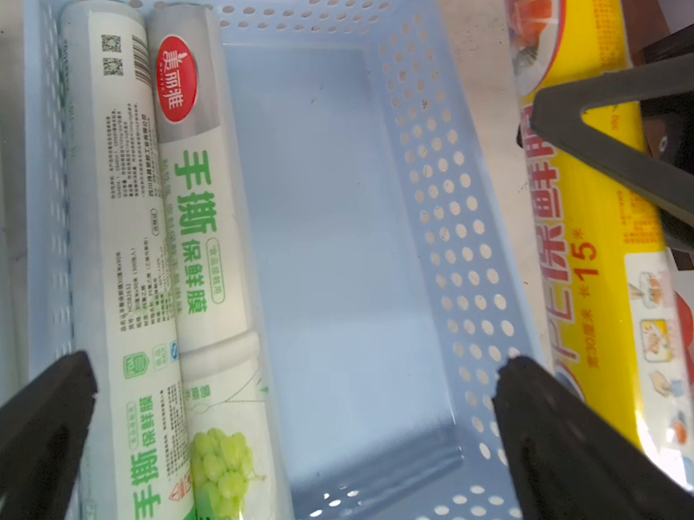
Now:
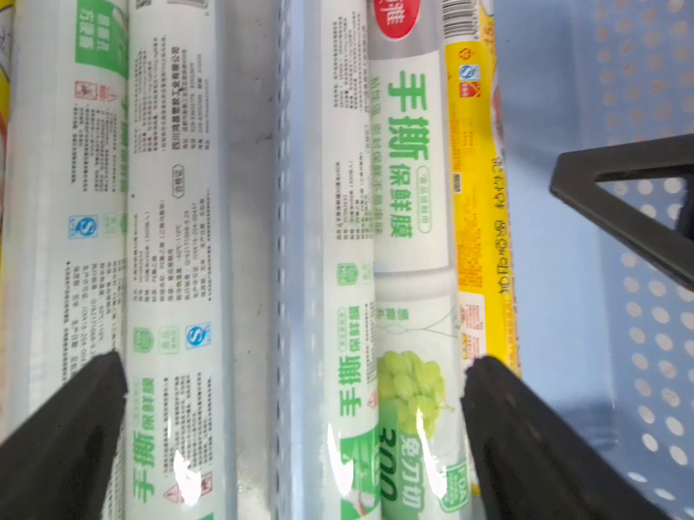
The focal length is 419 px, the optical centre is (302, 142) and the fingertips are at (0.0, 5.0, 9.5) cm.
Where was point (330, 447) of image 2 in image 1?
out of view
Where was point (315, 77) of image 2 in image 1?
[89, 172]
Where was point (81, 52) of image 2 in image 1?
out of view
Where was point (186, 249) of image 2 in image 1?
out of view
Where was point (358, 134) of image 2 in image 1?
[142, 220]
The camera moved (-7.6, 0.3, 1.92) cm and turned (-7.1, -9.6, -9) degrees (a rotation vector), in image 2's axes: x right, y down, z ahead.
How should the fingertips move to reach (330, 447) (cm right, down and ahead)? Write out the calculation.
Same point in image 1: out of view, so can't triangulate
Depth ≈ 17.9 cm
Right of the camera ≈ 1.2 cm
Down from the camera ≈ 12.2 cm
Offset = (right, down, depth) - fingertips = (1.2, 12.2, 17.9) - (0.0, 5.0, 9.5) = (1.2, 7.2, 8.4) cm
Is that point where the fingertips would close? no
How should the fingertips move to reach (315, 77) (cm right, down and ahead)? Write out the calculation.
Same point in image 1: (89, 172)
Lens distortion: small
With the camera's turn undone = (89, 172) rotated by (7.1, 9.6, 9) degrees = (172, 94)
Disparity in x = 172 - 315 = -143 px
Pixels from centre = 172 - 302 = -130 px
Depth = (focal length * move right - pixels from centre * move ahead) / disparity = (419 * (-7.6) - (-130) * 1.92) / (-143) = (-3184.4 - (-249.6)) / (-143) = -2934.8 / (-143) = 20.5 cm
Right of the camera ≈ 0.6 cm
Down from the camera ≈ -3.0 cm
Offset = (right, down, depth) - fingertips = (0.6, -3.0, 20.5) - (0.0, 5.0, 9.5) = (0.6, -8.0, 11.0) cm
Is that point where the fingertips would close? no
